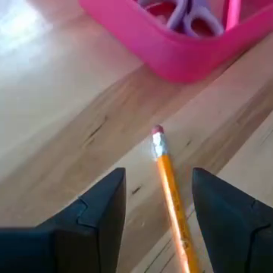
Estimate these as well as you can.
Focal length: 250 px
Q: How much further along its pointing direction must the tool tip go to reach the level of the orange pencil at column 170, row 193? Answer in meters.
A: 0.015 meters
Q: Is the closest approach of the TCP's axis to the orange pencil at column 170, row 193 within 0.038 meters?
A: Yes
